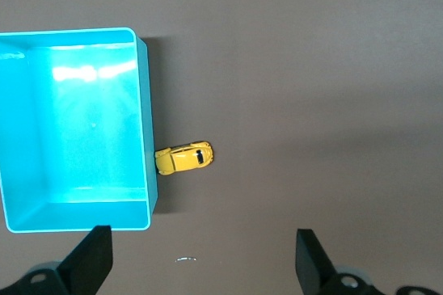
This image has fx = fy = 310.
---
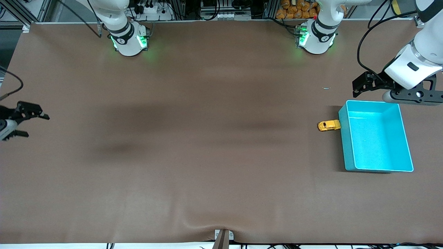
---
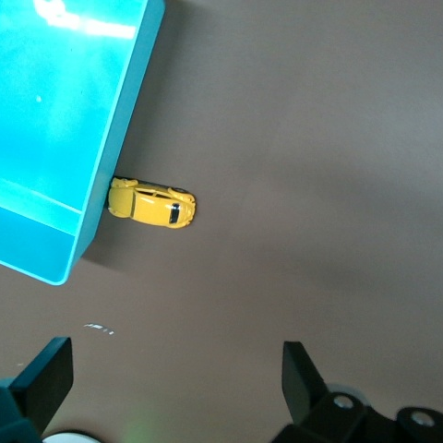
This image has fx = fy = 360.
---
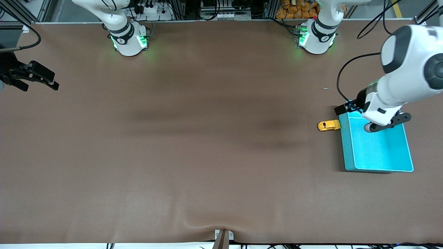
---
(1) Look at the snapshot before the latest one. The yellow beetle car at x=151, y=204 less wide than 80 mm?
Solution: Yes.
